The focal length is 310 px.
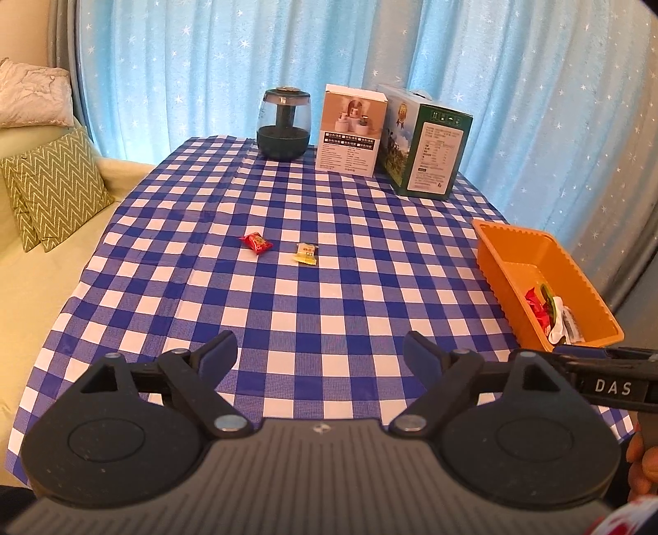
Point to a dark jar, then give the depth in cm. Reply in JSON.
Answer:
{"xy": [283, 123], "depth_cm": 66.4}

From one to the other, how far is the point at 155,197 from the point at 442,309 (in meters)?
0.52

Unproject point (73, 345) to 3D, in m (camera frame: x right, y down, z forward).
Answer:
(-0.282, 0.098, 0.255)

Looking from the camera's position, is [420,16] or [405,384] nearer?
[405,384]

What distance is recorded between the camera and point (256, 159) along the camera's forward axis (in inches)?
27.00

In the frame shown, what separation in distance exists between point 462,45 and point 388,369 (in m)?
0.85

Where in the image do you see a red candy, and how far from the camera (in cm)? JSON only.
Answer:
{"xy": [256, 242], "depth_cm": 42.1}

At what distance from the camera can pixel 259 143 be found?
2.233 ft

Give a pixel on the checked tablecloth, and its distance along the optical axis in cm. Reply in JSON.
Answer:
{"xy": [329, 313], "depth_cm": 36.3}

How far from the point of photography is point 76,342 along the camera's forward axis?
0.851 ft

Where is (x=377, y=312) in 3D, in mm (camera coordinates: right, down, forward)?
(70, 65, 372)

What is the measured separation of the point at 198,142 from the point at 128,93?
1.997 ft

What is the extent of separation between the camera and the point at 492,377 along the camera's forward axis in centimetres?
8.0

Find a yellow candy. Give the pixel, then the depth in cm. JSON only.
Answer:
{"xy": [306, 253], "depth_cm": 42.7}

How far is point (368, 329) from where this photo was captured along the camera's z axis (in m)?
0.35

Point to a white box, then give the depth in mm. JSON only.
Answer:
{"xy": [350, 129], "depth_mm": 615}

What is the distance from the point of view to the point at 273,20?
27.95 inches

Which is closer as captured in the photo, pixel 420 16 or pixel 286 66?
pixel 420 16

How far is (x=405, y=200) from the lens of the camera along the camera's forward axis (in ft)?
1.97

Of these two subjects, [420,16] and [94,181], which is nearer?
[420,16]

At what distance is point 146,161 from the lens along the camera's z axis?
44.32 inches

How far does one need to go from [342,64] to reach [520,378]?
0.99 meters

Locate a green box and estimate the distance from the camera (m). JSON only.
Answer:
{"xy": [427, 143], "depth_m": 0.555}
